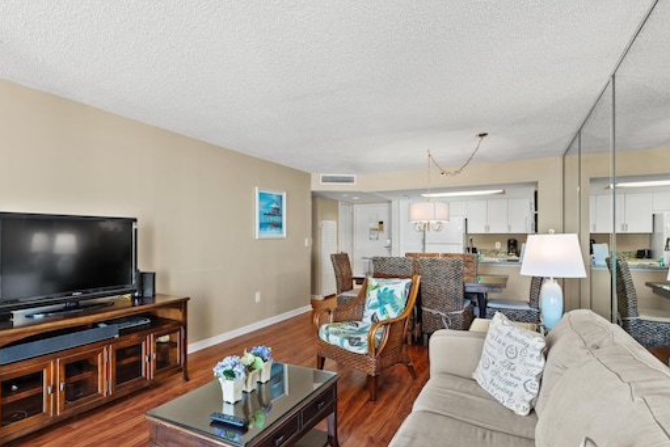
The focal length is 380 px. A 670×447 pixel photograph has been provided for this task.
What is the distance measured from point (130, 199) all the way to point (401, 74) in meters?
2.48

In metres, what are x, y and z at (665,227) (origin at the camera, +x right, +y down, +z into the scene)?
(1.44, 0.02, 1.79)

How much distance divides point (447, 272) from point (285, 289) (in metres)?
2.47

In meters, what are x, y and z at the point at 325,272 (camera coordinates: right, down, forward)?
(-0.21, 0.98, 7.53)

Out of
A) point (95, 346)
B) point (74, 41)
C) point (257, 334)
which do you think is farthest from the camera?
point (257, 334)

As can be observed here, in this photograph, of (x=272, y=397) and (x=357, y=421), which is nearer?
(x=272, y=397)

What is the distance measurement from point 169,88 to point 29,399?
7.20 feet

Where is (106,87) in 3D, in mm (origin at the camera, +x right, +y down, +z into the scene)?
(-1609, -956, 2560)

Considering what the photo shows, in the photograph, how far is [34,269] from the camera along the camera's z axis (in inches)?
90.2

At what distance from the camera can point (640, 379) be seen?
45.3 inches

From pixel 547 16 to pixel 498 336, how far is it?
1602mm

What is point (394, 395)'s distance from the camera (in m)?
2.89

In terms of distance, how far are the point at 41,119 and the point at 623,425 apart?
3518 mm

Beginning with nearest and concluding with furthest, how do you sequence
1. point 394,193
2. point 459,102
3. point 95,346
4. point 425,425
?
point 425,425 < point 95,346 < point 459,102 < point 394,193

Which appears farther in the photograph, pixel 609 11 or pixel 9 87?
pixel 9 87

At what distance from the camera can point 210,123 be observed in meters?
3.44

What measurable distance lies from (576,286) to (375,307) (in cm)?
203

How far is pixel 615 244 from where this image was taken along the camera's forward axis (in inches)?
98.0

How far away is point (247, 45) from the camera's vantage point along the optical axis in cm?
209

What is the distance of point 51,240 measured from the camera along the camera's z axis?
94.1 inches

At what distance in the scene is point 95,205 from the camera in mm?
2941

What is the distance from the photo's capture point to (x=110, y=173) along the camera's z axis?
121 inches
